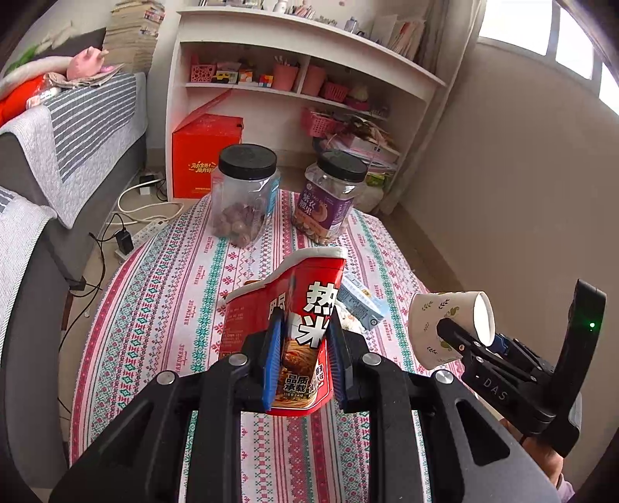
<question>Which is at less depth: the white shelf at (302, 77) or the spot at (175, 414)?</question>
<answer>the spot at (175, 414)</answer>
<question>How far back from the paper cup at (427, 317) is the blue wrapper at (360, 302) along the optical axis (centimeters)?</question>
<answer>13.7 centimetres</answer>
<question>Estimate depth: the crushed red instant-noodle cup at (294, 310). I need it in centimeters.</question>
<answer>10.2 centimetres</answer>
<question>Range to the purple label at (329, 197) (centimeters)?</question>
<answer>40.4 centimetres</answer>
<question>Compare the depth of the spot at (330, 139) and the spot at (291, 166). Which is farther?</question>
<answer>the spot at (291, 166)</answer>
<question>Okay, how far behind the spot at (324, 390) does the spot at (442, 203) sit (centimeters)?</question>
<answer>78.6 centimetres</answer>
<question>Distance of the spot at (325, 97) from the lens (centimeters)?</question>
<answer>91.9 centimetres</answer>
